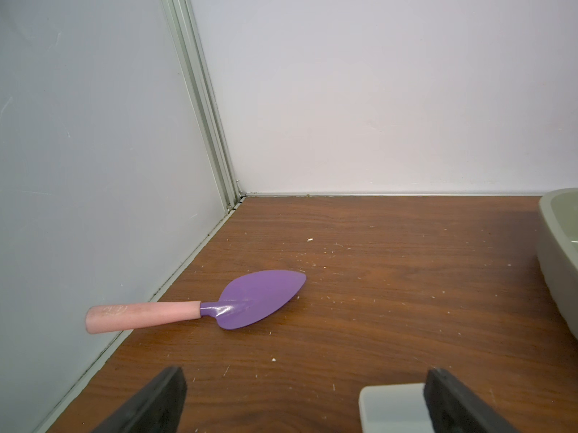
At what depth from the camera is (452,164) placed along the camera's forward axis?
42.2cm

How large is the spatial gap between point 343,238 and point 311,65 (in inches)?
10.89

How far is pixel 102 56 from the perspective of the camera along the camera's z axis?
12.14 inches

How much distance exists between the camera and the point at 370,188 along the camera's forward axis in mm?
471

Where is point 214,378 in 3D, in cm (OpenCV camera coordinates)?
(-6.3, 13.1, 20.7)

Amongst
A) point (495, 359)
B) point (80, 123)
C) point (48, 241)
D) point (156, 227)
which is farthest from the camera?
point (156, 227)

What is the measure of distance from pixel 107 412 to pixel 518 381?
32.8 cm

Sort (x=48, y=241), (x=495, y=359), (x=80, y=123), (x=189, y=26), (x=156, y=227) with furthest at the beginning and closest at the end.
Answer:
(x=189, y=26), (x=156, y=227), (x=80, y=123), (x=48, y=241), (x=495, y=359)

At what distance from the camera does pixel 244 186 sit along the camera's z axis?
1.798 feet

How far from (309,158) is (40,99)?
36.6 cm

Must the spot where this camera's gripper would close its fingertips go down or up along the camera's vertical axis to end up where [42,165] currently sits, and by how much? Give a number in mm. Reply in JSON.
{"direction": "up", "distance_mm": 101}

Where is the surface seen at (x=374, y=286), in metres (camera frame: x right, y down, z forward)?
(0.095, 0.074, 0.262)

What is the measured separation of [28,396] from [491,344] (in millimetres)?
402

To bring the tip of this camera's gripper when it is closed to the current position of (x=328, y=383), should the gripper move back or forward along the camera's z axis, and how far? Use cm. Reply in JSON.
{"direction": "forward", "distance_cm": 9.6}

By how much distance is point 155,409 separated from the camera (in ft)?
0.25

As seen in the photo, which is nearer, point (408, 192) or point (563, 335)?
point (563, 335)

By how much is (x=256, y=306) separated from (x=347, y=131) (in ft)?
1.11

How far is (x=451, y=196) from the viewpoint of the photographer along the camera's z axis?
15.69 inches

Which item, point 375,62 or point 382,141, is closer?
point 375,62

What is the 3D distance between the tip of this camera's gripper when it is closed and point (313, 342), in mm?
139

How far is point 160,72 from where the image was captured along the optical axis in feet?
1.25

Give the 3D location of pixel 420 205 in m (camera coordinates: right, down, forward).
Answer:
(0.216, -0.015, 0.385)

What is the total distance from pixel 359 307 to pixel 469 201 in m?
0.28

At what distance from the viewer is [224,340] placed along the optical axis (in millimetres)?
236

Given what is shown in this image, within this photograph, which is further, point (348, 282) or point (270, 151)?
point (270, 151)

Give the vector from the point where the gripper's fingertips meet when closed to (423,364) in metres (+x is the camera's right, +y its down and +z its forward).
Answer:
(0.105, 0.059, 0.096)

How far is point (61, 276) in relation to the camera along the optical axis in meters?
0.26
